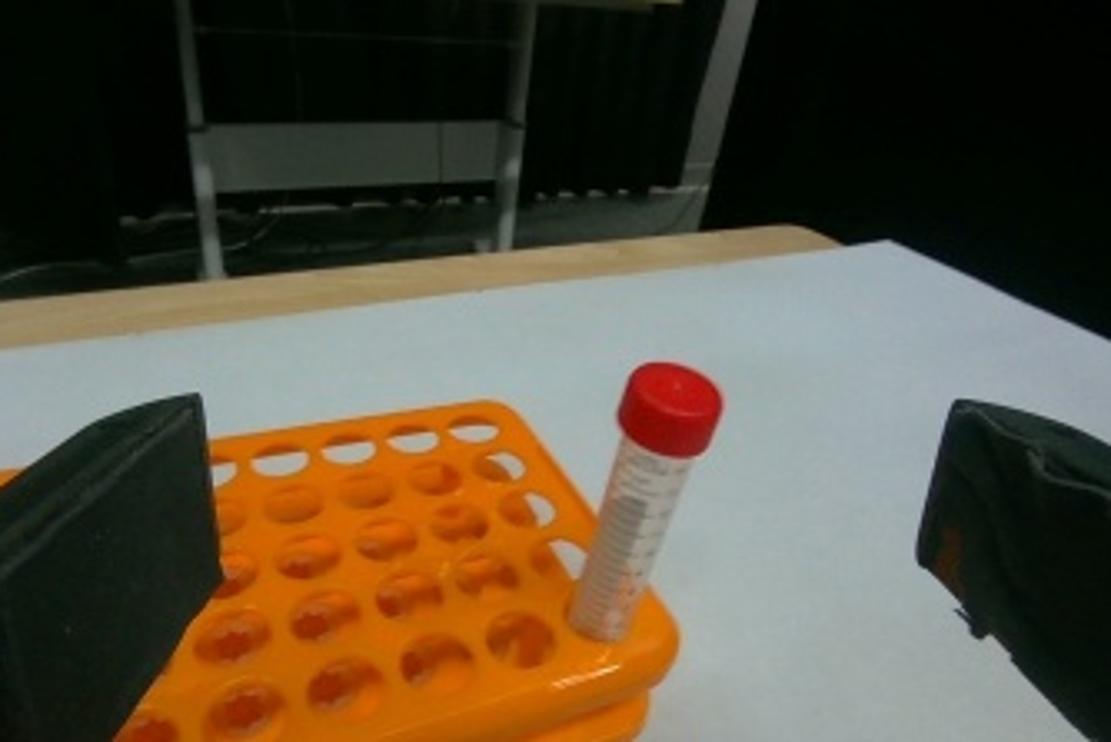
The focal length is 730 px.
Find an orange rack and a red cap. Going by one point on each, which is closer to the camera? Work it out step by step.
Orange rack: at (384, 670), depth ≈ 17.3 cm
Red cap: at (673, 404), depth ≈ 15.0 cm
Compare the depths: 15.0 < 17.3
Closer: red cap
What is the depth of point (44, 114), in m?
1.419
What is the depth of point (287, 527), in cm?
21.1
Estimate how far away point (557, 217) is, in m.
2.384
